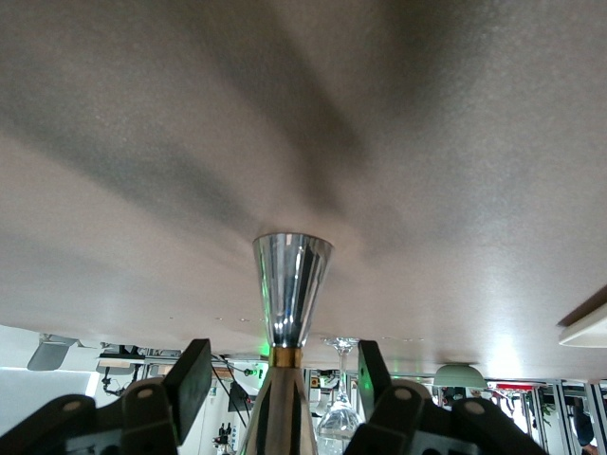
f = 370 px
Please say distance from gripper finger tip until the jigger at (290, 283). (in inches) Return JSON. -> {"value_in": 1.5}
